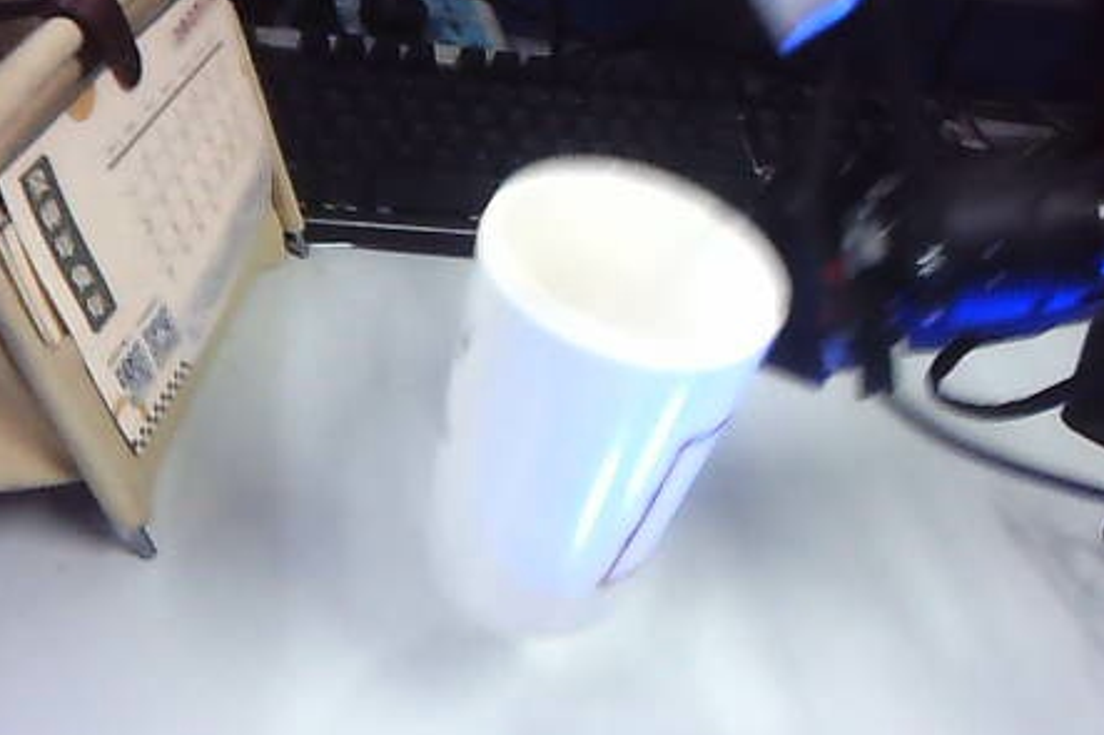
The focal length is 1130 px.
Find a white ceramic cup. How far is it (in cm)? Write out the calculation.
Pixel: (599, 397)
Endpoints: (452, 372), (726, 425)
Apparent span = sqrt((726 - 452)^2 + (425 - 372)^2) = 279 px
Actual span: about 7.2 cm
Depth = focal length * actual span / apparent span = 1130 * 7.2 / 279 = 29.2 cm
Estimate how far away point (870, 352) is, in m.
0.332
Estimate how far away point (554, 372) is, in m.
0.268
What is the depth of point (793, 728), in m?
0.417
